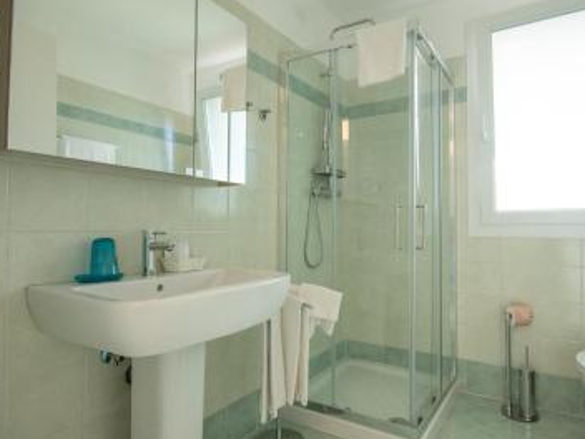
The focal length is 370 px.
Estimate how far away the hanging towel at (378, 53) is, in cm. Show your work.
Opposite edges: (381, 22), (381, 83)
Physical span ≈ 29.2 cm
Span in the image = 83 - 22 = 61 px
Depth = focal length × physical span / span in the image = 370 × 29.2 / 61 = 177.1 cm
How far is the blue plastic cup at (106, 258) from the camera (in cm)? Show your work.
Opposite edges: (104, 236), (104, 275)
Physical span ≈ 11.9 cm
Span in the image = 275 - 236 = 39 px
Depth = focal length × physical span / span in the image = 370 × 11.9 / 39 = 112.9 cm
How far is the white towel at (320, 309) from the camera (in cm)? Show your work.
Opposite edges: (327, 287), (327, 336)
Physical span ≈ 20.8 cm
Span in the image = 336 - 287 = 49 px
Depth = focal length × physical span / span in the image = 370 × 20.8 / 49 = 157.1 cm
